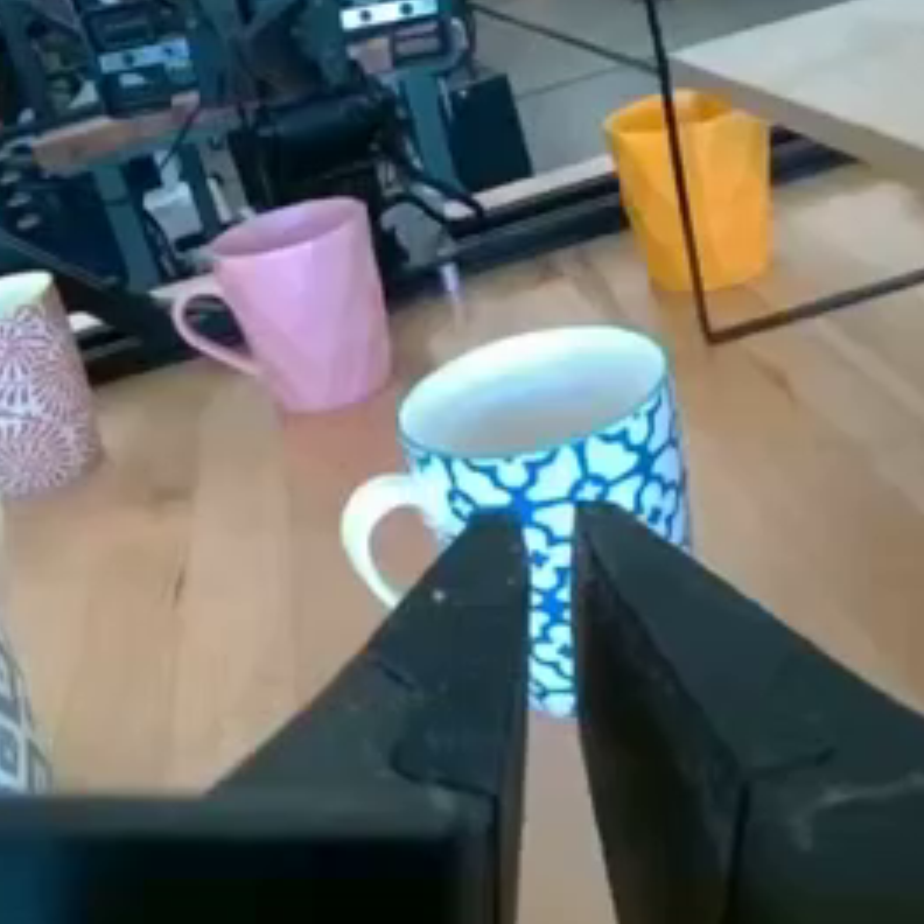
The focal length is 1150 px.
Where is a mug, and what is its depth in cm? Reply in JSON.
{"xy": [295, 253], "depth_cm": 58.7}
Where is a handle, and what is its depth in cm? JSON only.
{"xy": [194, 288], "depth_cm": 62.9}
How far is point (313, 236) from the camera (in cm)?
65.0
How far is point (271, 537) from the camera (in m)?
0.524
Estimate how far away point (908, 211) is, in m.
0.675
